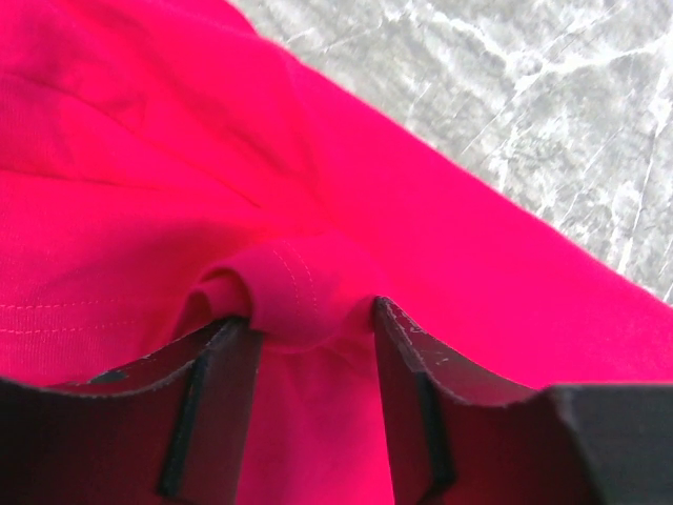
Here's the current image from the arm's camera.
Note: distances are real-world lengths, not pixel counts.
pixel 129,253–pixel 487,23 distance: 21.1 cm
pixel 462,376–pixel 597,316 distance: 22.7 cm
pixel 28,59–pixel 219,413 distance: 10.3 cm
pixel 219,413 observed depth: 9.5 cm
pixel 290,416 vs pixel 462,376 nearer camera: Pixel 462,376
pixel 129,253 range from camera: 13.0 cm
